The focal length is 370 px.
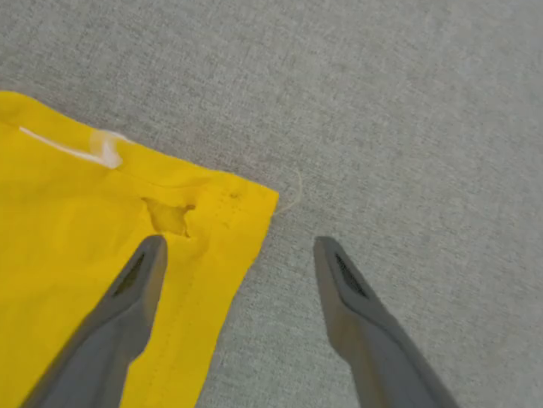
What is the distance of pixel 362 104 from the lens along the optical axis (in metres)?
0.160

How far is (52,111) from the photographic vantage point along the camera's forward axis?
0.109 m

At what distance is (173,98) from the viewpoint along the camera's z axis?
131mm

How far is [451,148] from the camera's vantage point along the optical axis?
0.574ft

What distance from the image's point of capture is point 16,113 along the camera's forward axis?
10.7 cm

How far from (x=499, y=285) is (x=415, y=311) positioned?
50 mm

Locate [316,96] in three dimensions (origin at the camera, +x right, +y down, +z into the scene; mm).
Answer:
(18, -44, 152)

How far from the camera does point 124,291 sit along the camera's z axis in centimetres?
8.1

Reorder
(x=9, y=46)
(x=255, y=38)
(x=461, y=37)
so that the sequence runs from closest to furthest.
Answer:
1. (x=9, y=46)
2. (x=255, y=38)
3. (x=461, y=37)

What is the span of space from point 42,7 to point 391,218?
0.154 meters

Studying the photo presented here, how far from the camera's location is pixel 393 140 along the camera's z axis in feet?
0.537

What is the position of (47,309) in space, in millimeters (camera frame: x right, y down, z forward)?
(-71, 33, 112)

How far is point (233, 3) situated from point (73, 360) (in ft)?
0.441

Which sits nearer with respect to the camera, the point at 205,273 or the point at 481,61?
the point at 205,273

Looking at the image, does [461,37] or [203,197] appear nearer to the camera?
[203,197]

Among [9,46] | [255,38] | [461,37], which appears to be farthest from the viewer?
[461,37]

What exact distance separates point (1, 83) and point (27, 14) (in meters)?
0.026

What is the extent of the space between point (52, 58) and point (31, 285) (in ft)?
0.247

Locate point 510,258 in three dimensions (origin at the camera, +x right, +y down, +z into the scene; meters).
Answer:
(0.113, 0.026, 0.184)

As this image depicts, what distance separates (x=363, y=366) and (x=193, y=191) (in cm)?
7.4

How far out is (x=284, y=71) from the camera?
0.148m

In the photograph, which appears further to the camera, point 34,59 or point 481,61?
point 481,61

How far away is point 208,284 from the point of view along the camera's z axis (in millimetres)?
127
